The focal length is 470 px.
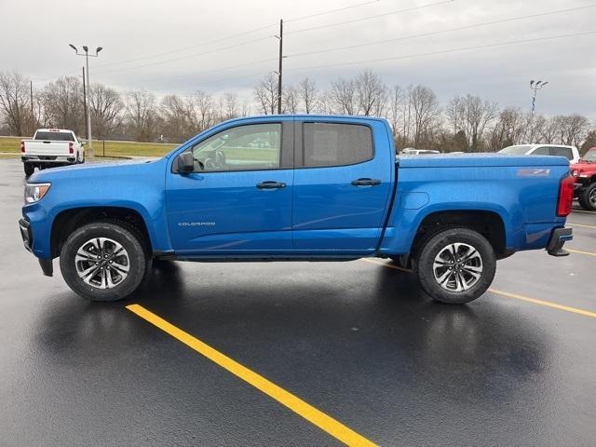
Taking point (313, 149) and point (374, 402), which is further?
point (313, 149)

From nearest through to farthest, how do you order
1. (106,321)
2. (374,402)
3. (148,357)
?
(374,402) → (148,357) → (106,321)

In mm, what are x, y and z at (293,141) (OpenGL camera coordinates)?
(-43, 850, -4852)

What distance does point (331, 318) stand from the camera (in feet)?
15.2

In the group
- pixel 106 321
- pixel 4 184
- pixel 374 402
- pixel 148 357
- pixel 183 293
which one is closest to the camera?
pixel 374 402

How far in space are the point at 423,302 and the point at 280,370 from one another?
222cm

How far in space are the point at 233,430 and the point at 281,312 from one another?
80.2 inches

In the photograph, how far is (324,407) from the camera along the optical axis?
3.03m

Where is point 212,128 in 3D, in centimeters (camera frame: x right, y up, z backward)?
(-88, 98, -488)

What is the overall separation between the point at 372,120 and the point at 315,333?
2335 millimetres

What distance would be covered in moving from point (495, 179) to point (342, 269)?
8.02ft

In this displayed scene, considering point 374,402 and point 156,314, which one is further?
point 156,314

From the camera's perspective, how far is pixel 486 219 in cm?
510

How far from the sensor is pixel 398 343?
4078mm

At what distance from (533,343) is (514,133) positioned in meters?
79.5

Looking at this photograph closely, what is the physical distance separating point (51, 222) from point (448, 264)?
4.12m

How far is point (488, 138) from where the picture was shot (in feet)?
252

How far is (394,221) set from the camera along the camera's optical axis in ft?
15.9

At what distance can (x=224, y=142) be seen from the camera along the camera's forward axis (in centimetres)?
486

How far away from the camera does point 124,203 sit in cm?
468

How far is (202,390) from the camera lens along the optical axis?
3.21 m

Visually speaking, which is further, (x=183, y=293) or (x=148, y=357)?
(x=183, y=293)

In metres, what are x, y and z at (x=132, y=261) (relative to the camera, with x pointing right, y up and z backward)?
(-1.70, -0.39, -4.83)
